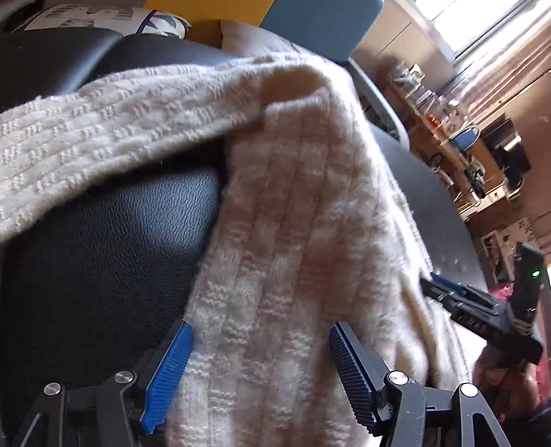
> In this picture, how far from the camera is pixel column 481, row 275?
About 54 cm from the camera.
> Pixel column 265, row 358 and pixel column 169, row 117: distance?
roughly 18 cm
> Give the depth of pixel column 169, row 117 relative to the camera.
Pixel column 169, row 117 sits about 18 cm away.
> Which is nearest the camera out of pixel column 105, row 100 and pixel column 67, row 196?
Pixel column 67, row 196, by the look of it.
